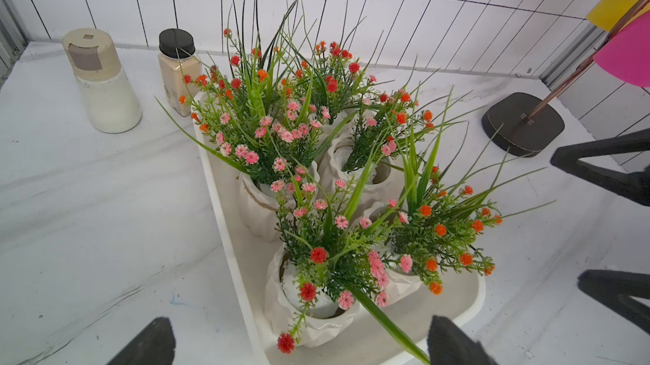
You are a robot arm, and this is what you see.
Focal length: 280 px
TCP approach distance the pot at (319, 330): 8.8 centimetres.
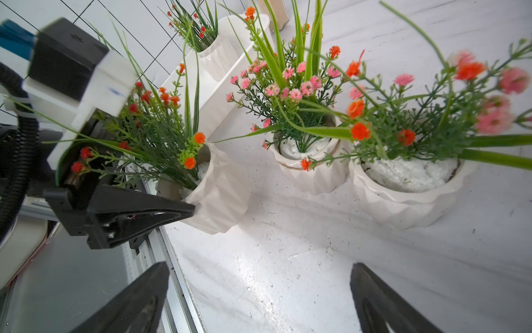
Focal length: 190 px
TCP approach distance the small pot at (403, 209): 5.9 centimetres.
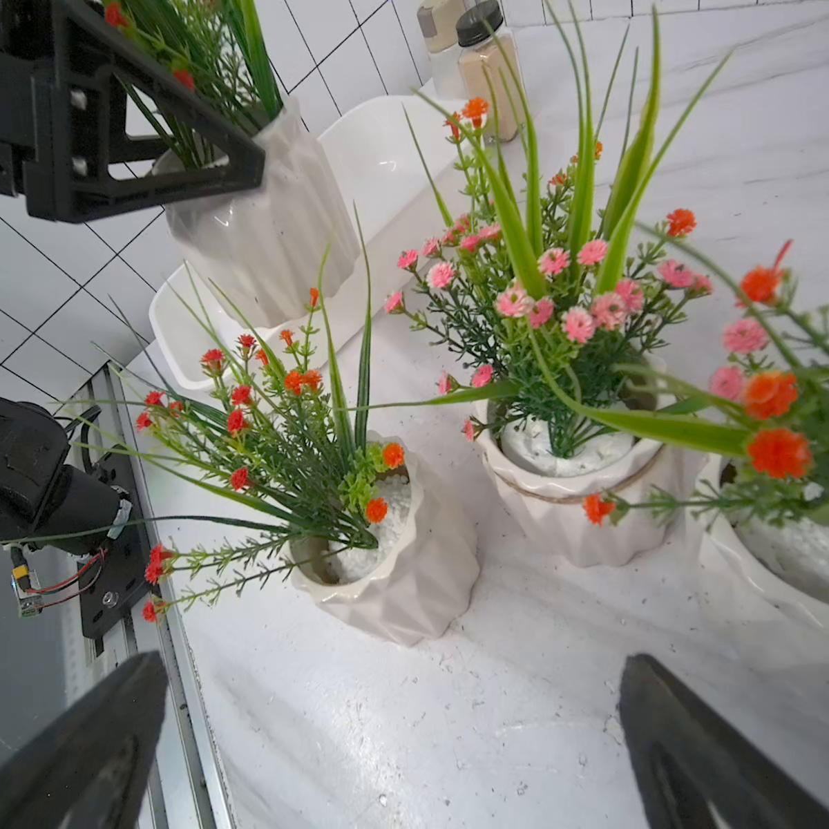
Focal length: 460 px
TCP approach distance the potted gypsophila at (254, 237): 17.5 centimetres.
